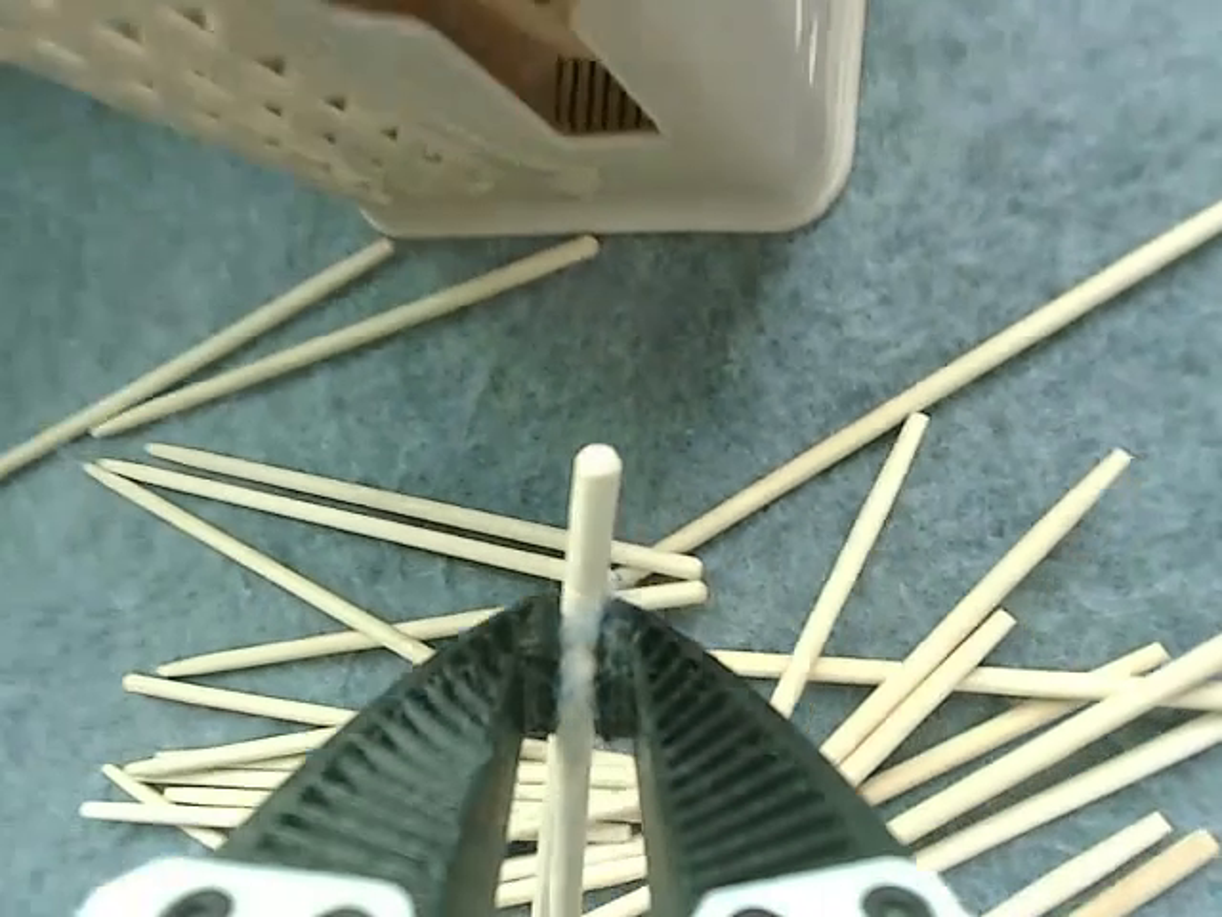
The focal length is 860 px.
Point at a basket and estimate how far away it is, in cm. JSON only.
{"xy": [736, 115], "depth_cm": 15.8}
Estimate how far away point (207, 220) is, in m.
0.285
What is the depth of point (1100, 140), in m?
0.189
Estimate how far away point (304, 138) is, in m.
0.182
